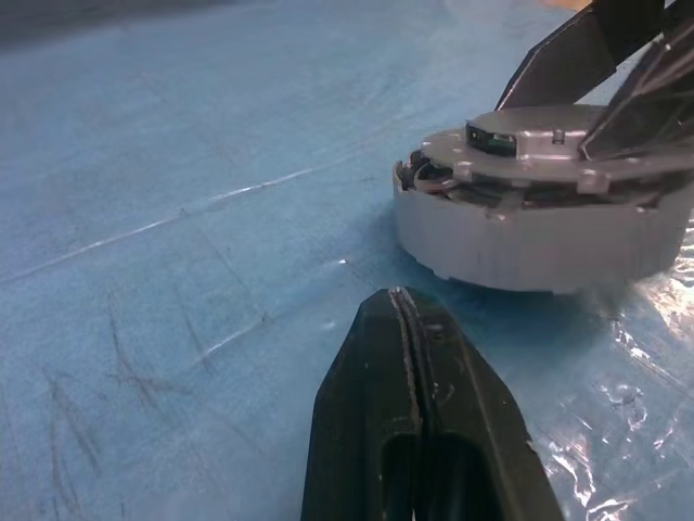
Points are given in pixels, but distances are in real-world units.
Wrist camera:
(1) how far between the point at (79, 166) and the point at (570, 267)
Solution: 22.5 centimetres
(2) What distance separates the point at (315, 357) from the point at (468, 312)?
Solution: 5.6 centimetres
(3) Camera-to-point at (570, 267) range?
Solution: 11.5 centimetres
(4) The point at (79, 166) or the point at (627, 445): which one is nearer the camera?
Solution: the point at (627, 445)
(5) Farther one, the point at (315, 357) or the point at (288, 135)?
Solution: the point at (288, 135)
(6) Does the point at (215, 457) appear closer to the camera than the point at (468, 312) in this picture?
Solution: yep
